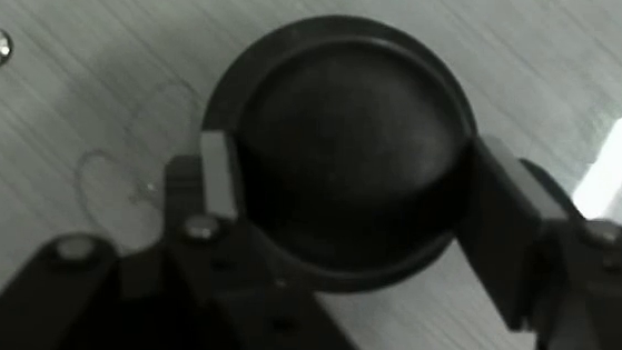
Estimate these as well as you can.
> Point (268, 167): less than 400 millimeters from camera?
yes
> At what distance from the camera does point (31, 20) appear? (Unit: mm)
~207 millimeters
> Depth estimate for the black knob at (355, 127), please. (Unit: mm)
~160 millimeters
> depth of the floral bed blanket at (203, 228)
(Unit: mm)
I can't see the floral bed blanket here.
